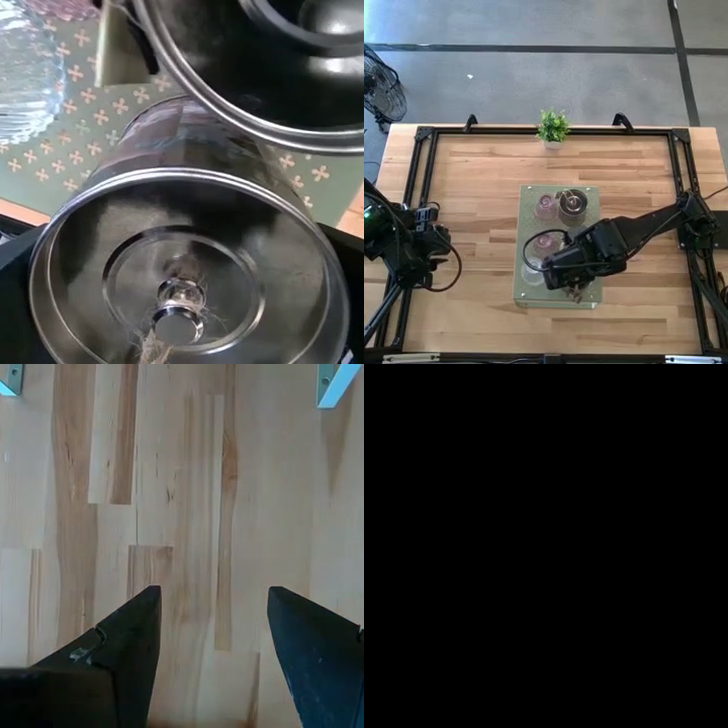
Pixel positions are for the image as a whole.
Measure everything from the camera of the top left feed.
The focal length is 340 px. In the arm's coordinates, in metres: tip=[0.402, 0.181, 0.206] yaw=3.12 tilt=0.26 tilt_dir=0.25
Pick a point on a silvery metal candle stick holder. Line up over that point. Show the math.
Silvery metal candle stick holder: at (187, 266)
Spot straight below the gripper: (189, 234)
Error right in the image ≈ 0.004 m
Error up in the image ≈ 0.010 m (as if seen from straight overhead; perspective puts the point's pixel below the landing spot)
Image right, in the arm's axes = (cos(yaw), sin(yaw)) = (cos(3.12), sin(3.12)) = (-1.000, 0.022)
Image up, in the arm's axes = (-sin(yaw), cos(yaw)) = (-0.022, -1.000)
Move = error right × image right + error up × image up = 0.004 × (-1.000, 0.022) + 0.010 × (-0.022, -1.000) = (-0.004, -0.010) m
New position = tip + move = (0.402, 0.181) + (-0.004, -0.010) = (0.398, 0.171) m
Length of the move = √((-0.004)² + (-0.010)²) = 0.011 m
Already lined up (within 0.02 m)? 0.011 < 0.02, so yes
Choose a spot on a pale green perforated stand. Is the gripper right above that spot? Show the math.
Pale green perforated stand: at (56, 151)
Spot straight below the gripper: (189, 234)
Error right in the image ≈ -0.078 m
Error up in the image ≈ 0.002 m
Image right, in the arm's axes = (cos(yaw), sin(yaw)) = (cos(3.12), sin(3.12)) = (-1.000, 0.022)
Image up, in the arm's axes = (-sin(yaw), cos(yaw)) = (-0.022, -1.000)
Move = error right × image right + error up × image up = -0.078 × (-1.000, 0.022) + 0.002 × (-0.022, -1.000) = (0.078, -0.004) m
New position = tip + move = (0.402, 0.181) + (0.078, -0.004) = (0.480, 0.177) m
Length of the move = √(0.078² + (-0.004)²) = 0.078 m
Lined up (within 0.02 m)? 0.078 ≥ 0.02, so no
